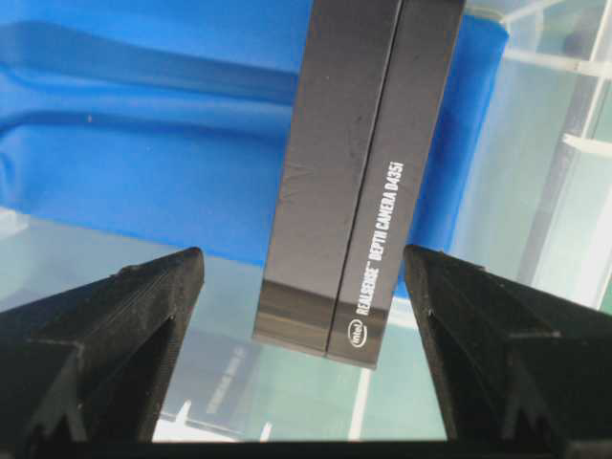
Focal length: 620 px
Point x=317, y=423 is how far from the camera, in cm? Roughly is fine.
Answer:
40 cm
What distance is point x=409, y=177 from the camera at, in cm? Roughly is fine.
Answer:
23 cm
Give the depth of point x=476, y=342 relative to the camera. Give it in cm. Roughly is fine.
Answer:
11 cm
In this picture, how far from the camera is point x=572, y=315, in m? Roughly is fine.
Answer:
0.10 m
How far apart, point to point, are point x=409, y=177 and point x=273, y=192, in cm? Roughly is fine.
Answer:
12 cm
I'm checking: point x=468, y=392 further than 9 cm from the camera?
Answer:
Yes
